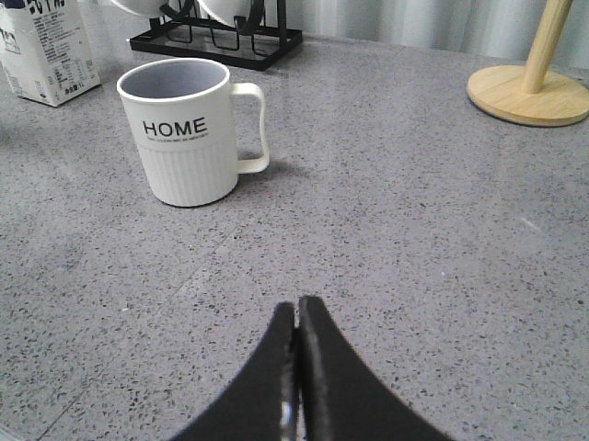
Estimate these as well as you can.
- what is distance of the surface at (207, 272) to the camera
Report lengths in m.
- roughly 0.314 m
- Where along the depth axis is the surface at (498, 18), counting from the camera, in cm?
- roughly 60.8 cm
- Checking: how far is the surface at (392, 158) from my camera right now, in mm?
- roughly 431 mm
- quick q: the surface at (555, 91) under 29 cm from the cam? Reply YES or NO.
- NO
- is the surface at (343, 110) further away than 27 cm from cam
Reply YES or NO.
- YES
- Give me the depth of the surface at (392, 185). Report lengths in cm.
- roughly 39.8 cm
